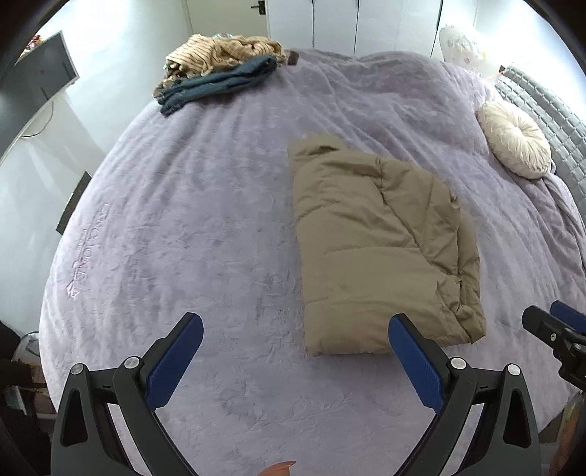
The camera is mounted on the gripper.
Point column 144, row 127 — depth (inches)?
26.3 in
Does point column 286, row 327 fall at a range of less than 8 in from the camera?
No
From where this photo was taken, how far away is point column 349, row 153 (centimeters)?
33.3 cm
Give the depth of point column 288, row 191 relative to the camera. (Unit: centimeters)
46.2 cm
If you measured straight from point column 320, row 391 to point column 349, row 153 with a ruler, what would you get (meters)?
0.372 m
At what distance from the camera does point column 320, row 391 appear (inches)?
11.4 in
